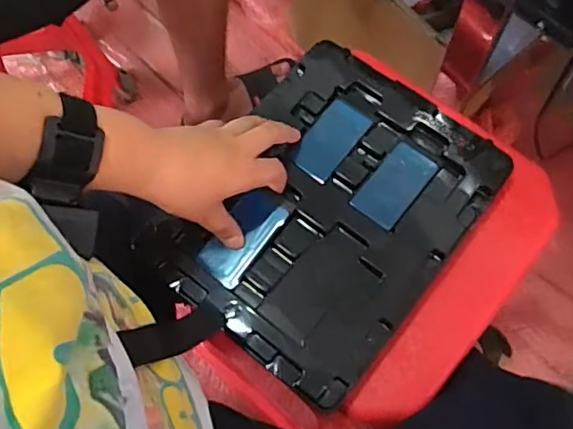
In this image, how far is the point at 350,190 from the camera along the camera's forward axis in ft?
1.62

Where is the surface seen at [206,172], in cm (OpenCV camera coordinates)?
(-5.7, -3.0, 40.2)

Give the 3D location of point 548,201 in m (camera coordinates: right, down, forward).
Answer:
(0.244, -0.012, 0.523)

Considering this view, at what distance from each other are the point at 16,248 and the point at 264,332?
0.28 m

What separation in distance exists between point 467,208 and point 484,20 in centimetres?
21.1

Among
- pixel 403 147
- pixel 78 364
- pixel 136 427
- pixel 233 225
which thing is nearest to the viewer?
pixel 78 364

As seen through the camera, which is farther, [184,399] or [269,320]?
[269,320]

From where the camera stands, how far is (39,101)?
32.4 cm

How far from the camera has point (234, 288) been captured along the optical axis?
0.47 metres

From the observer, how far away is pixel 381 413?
1.512 ft

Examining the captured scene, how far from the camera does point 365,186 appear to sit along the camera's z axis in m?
0.49

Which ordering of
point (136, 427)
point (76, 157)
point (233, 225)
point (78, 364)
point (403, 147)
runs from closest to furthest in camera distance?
point (78, 364) < point (136, 427) < point (76, 157) < point (233, 225) < point (403, 147)

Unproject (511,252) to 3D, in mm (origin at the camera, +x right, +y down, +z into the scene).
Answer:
(205, 35, 511)

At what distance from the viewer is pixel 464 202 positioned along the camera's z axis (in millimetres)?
486

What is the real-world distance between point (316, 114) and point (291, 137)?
0.153 ft

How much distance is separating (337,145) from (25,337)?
367 millimetres

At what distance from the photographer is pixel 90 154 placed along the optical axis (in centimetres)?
33.8

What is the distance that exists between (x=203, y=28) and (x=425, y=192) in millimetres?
627

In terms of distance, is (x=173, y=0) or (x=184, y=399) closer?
(x=184, y=399)

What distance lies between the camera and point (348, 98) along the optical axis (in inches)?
20.66

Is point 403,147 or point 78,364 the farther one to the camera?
point 403,147

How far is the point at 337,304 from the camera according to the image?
0.46 metres

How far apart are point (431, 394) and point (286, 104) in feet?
0.94
